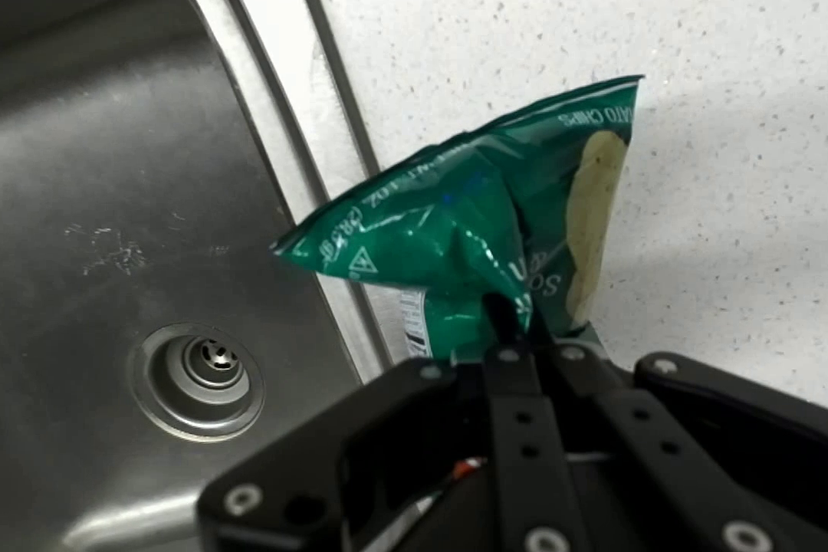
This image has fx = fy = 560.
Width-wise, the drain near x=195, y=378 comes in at 114mm.
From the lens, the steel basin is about 423mm away.
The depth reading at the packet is 134mm.
